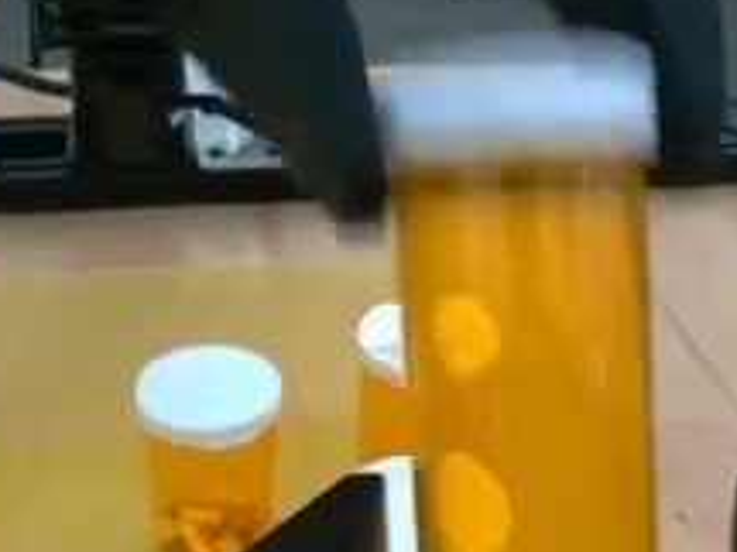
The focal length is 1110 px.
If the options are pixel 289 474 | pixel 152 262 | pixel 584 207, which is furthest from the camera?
pixel 152 262

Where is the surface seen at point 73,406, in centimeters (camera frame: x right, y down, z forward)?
(-11.1, 5.0, 42.7)

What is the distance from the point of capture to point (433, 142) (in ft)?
0.302

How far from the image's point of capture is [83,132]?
57.3 centimetres

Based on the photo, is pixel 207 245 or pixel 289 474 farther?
pixel 207 245

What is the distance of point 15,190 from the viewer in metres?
0.566

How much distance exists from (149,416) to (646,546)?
0.258m

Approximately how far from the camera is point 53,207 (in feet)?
1.880

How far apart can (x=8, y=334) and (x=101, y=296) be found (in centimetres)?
3.6

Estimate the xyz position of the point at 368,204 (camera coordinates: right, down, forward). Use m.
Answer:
(0.000, -0.006, 0.093)

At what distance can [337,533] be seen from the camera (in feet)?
0.293

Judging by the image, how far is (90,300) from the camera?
40.2 cm

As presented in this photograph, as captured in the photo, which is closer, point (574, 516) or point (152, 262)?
point (574, 516)

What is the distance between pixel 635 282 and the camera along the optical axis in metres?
0.095

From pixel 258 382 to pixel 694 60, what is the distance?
0.268m

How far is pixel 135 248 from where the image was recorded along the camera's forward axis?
1.803 ft

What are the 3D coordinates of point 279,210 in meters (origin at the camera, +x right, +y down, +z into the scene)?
(-0.045, -0.033, 0.585)

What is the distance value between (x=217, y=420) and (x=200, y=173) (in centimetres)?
26.7

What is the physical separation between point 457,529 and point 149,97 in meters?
0.496

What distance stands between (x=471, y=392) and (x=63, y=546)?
31.8 cm

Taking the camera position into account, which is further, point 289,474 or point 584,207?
point 289,474

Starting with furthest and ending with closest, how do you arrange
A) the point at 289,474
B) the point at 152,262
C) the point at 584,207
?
the point at 152,262
the point at 289,474
the point at 584,207

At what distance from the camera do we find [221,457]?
1.107ft
